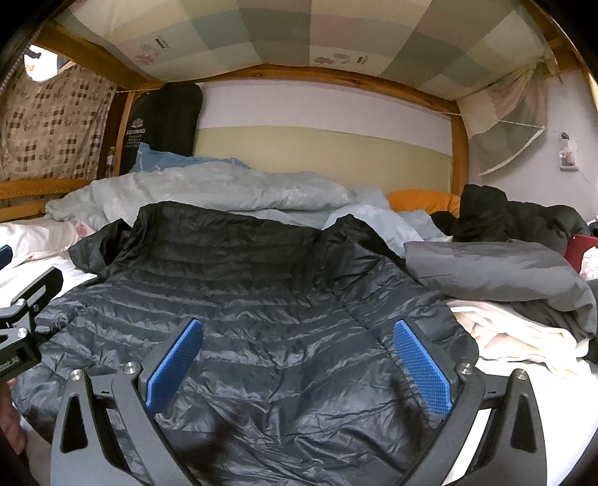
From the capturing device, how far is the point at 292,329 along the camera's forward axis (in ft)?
0.850

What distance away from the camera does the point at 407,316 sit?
186mm

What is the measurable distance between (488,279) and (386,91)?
118.7cm

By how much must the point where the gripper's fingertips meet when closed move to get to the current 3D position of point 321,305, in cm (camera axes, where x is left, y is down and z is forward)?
(-3.1, 4.0, 19.1)

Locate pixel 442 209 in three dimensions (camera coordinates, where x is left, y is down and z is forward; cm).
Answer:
(-64.7, -19.4, 88.9)

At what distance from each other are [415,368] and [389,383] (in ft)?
0.187

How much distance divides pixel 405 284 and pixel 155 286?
371 millimetres

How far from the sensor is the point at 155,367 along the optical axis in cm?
6.5

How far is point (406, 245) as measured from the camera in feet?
1.063

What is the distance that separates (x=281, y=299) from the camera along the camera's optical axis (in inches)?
13.36

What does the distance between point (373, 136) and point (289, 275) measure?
0.983 metres

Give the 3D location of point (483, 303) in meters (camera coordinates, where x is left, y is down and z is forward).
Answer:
(-0.229, 0.064, 0.215)

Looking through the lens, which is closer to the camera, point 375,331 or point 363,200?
point 375,331

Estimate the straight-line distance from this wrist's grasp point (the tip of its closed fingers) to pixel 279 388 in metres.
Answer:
0.080

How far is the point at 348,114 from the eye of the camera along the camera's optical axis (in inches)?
40.02

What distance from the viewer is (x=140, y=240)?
40.3 cm

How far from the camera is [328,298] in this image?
0.333 m

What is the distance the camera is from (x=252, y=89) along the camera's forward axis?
0.970 metres

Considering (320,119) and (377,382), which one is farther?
(320,119)

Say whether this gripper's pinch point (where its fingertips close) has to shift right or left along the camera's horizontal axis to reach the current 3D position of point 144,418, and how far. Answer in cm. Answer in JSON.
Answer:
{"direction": "left", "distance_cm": 4.5}

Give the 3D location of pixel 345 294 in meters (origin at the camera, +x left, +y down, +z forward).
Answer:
(-0.065, 0.058, 0.315)

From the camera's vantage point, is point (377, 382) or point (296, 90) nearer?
point (377, 382)

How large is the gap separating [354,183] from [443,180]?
1.815 ft

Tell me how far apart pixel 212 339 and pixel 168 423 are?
0.384 ft

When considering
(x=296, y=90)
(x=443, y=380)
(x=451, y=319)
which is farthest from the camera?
(x=296, y=90)

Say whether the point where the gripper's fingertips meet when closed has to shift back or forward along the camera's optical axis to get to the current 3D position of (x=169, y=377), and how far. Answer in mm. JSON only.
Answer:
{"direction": "back", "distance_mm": 60}

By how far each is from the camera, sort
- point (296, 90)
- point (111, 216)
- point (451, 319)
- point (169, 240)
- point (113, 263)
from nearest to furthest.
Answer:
point (451, 319) < point (113, 263) < point (169, 240) < point (111, 216) < point (296, 90)
